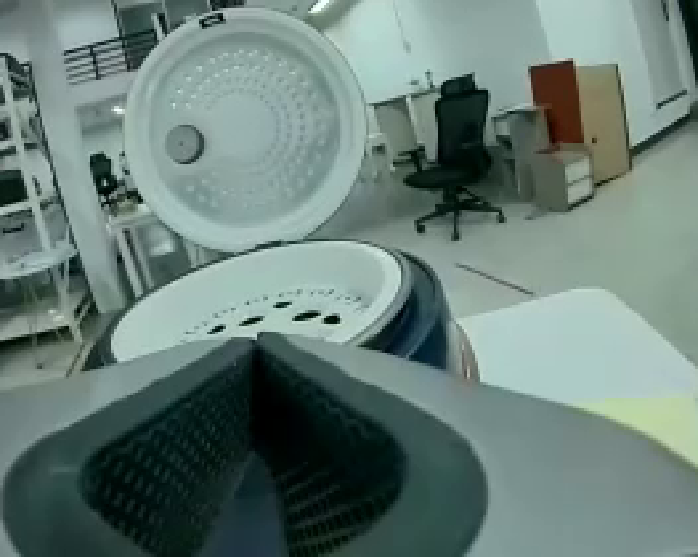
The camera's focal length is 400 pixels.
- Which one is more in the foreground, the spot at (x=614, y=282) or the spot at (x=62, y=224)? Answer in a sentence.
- The spot at (x=614, y=282) is nearer.
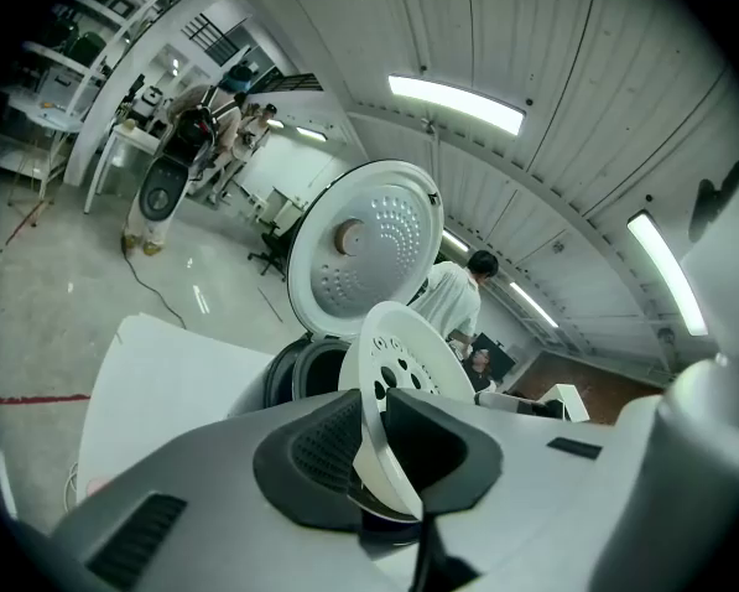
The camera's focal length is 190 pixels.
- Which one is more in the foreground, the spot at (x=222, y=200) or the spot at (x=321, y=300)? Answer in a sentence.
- The spot at (x=321, y=300) is nearer.
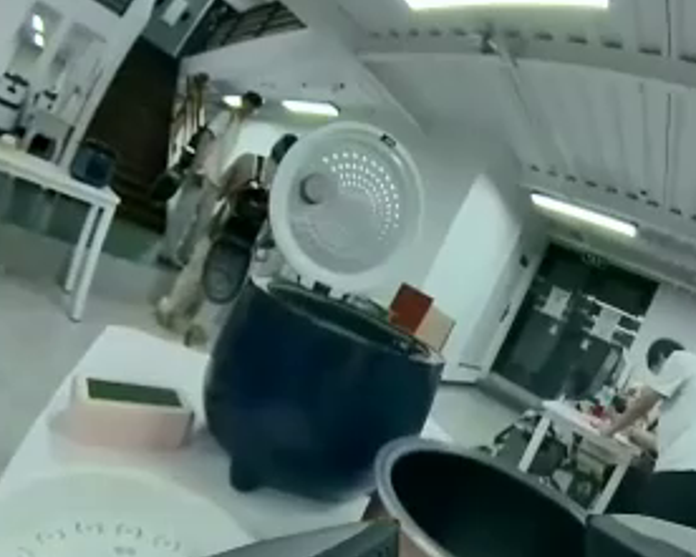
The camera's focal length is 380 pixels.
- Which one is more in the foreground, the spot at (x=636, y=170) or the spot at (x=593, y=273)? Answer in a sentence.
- The spot at (x=636, y=170) is nearer.
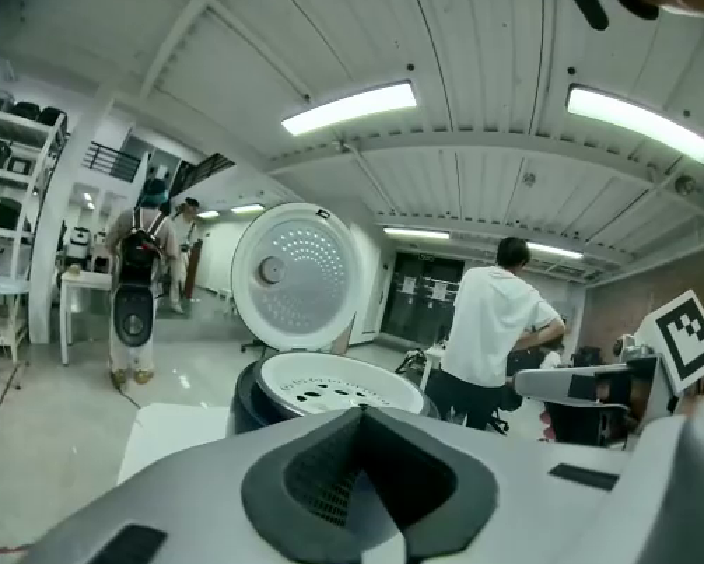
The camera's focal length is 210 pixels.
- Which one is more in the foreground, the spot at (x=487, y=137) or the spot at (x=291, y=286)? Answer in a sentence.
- The spot at (x=291, y=286) is nearer.
